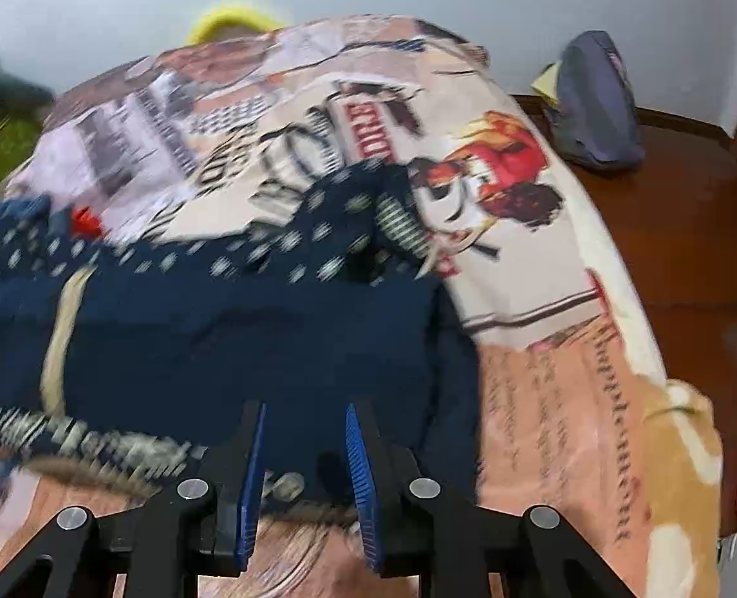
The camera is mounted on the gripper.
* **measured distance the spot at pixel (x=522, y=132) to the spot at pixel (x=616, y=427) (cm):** 35
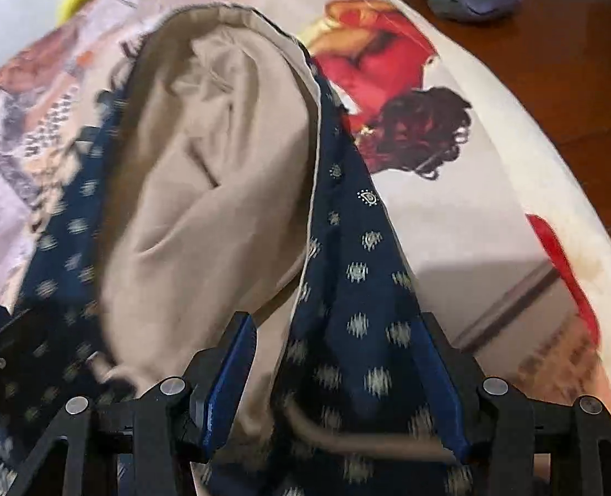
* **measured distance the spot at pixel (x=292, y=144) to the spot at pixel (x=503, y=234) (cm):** 12
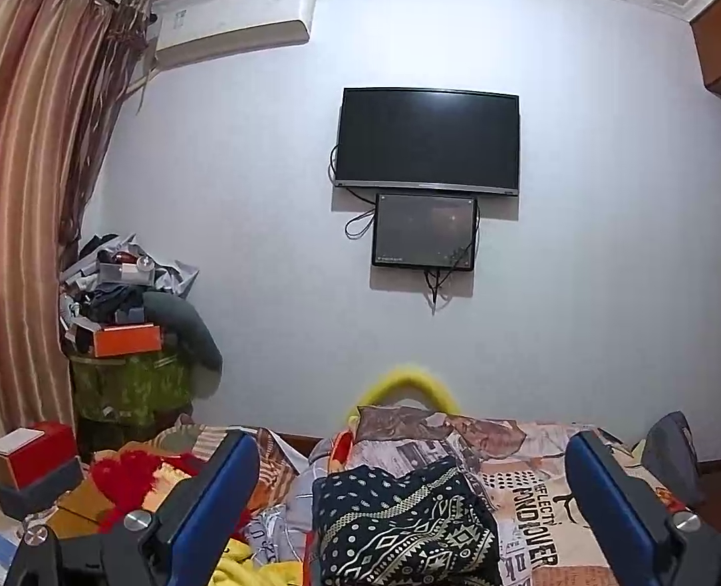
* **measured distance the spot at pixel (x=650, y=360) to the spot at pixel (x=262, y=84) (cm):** 217
